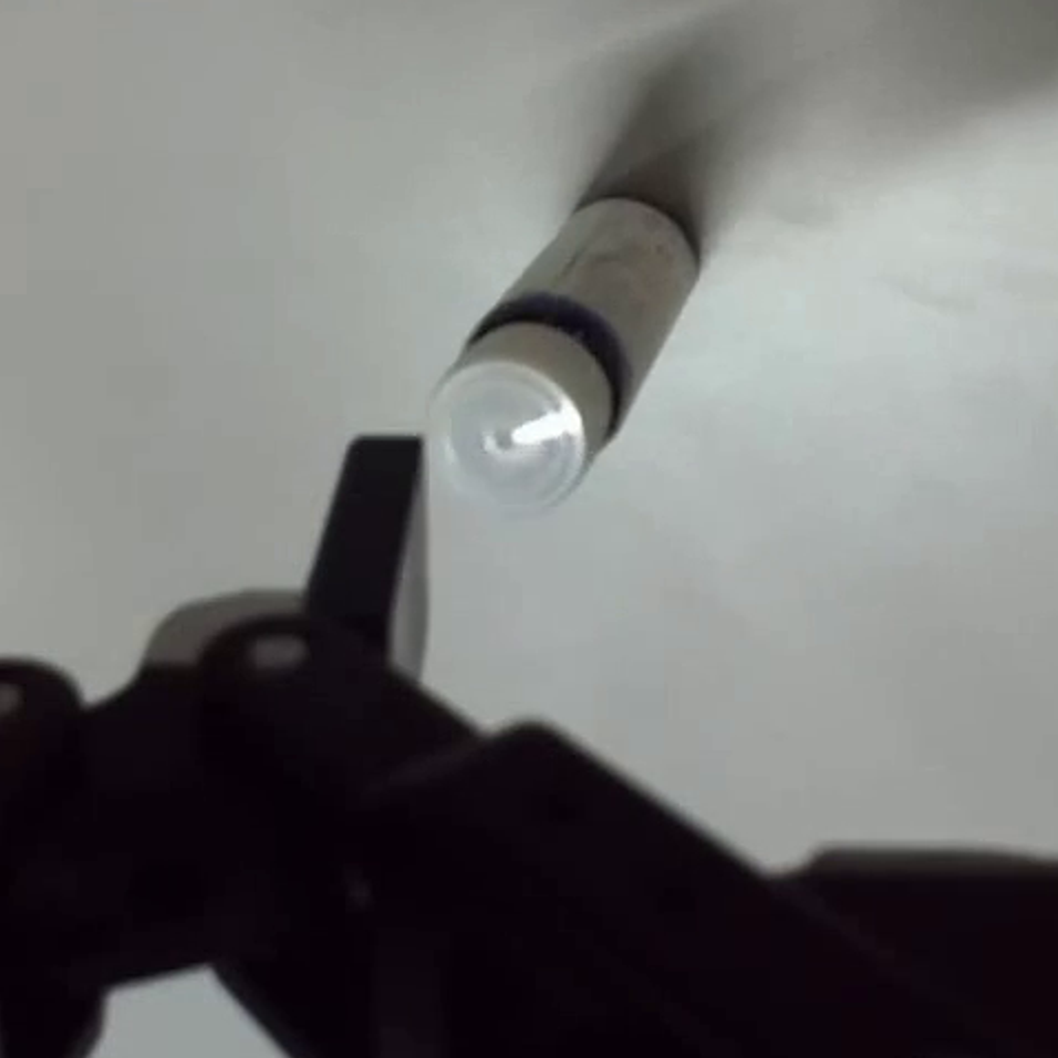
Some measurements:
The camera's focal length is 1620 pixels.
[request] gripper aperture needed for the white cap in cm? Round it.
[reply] 2 cm
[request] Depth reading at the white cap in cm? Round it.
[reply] 20 cm
